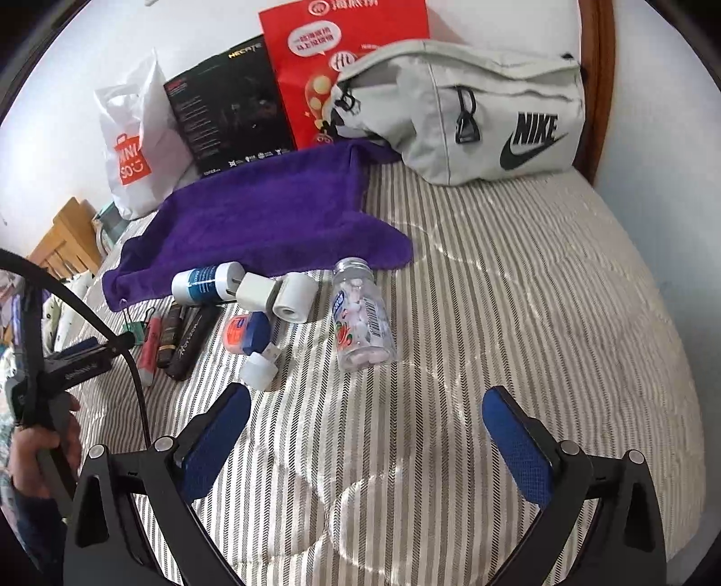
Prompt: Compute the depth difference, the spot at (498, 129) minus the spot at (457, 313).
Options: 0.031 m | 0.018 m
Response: 0.031 m

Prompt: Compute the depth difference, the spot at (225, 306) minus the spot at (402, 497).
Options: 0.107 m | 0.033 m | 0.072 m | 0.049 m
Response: 0.107 m

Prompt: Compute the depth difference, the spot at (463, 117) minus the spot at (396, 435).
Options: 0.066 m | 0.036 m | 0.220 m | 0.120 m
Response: 0.066 m

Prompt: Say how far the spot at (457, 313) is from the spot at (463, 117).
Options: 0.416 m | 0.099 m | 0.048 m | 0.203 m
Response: 0.203 m

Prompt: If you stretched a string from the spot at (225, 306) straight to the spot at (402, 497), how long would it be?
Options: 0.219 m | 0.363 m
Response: 0.219 m

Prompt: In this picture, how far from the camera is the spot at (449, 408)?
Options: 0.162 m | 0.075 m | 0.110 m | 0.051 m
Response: 0.162 m

